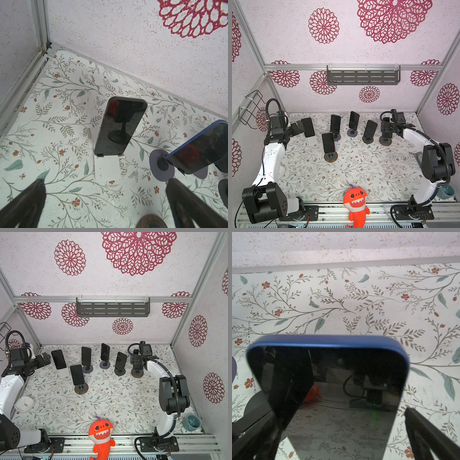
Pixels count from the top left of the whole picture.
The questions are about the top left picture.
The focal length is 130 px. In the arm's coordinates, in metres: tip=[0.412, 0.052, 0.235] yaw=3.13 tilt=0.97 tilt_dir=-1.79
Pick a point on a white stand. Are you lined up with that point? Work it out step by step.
White stand: at (107, 167)
Spot straight below the gripper: (81, 183)
Offset right in the image ≈ 0.058 m
Offset up in the image ≈ 0.031 m
Image right, in the arm's axes = (cos(yaw), sin(yaw)) = (cos(3.13), sin(3.13)) = (-1.000, 0.012)
Image up, in the arm's axes = (-sin(yaw), cos(yaw)) = (-0.012, -1.000)
Move = offset right × image right + offset up × image up = 0.058 × (-1.000, 0.012) + 0.031 × (-0.012, -1.000) = (-0.058, -0.030) m
Goal = tip + move = (0.412, 0.052) + (-0.058, -0.030) = (0.354, 0.022) m
Length of the move = √((-0.058)² + (-0.030)²) = 0.065 m
Lined up (within 0.02 m)? 0.065 ≥ 0.02, so no
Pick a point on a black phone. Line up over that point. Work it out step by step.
Black phone: at (119, 126)
Spot straight below the gripper: (81, 183)
Offset right in the image ≈ 0.050 m
Offset up in the image ≈ 0.087 m
Image right, in the arm's axes = (cos(yaw), sin(yaw)) = (cos(3.13), sin(3.13)) = (-1.000, 0.012)
Image up, in the arm's axes = (-sin(yaw), cos(yaw)) = (-0.012, -1.000)
Move = offset right × image right + offset up × image up = 0.050 × (-1.000, 0.012) + 0.087 × (-0.012, -1.000) = (-0.051, -0.086) m
Goal = tip + move = (0.412, 0.052) + (-0.051, -0.086) = (0.361, -0.034) m
Length of the move = √((-0.051)² + (-0.086)²) = 0.100 m
Lined up to begin with (within 0.02 m)? 0.100 ≥ 0.02, so no
